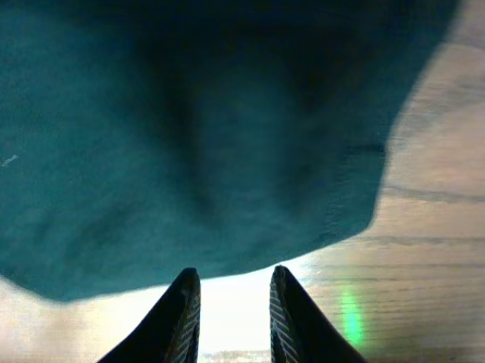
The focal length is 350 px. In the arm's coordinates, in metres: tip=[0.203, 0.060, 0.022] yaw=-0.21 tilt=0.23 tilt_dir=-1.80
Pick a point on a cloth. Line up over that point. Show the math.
Cloth: at (142, 114)
Going straight down, the gripper lands at: (235, 201)
Error right in the picture ~ -0.028 m
Error up in the picture ~ 0.035 m
Picture right, in the arm's axes = (cos(yaw), sin(yaw)) = (cos(-0.21), sin(-0.21)) = (0.978, -0.208)
Picture up, in the arm's axes = (-sin(yaw), cos(yaw)) = (0.208, 0.978)
Move = error right * picture right + error up * picture up = -0.028 * (0.978, -0.208) + 0.035 * (0.208, 0.978) = (-0.020, 0.040) m
Goal = tip + move = (0.203, 0.060) + (-0.020, 0.040) = (0.183, 0.100) m
Length of the move = sqrt((-0.020)**2 + 0.040**2) = 0.045 m
Lined up before the move (within 0.02 m)? 0.045 >= 0.02, so no
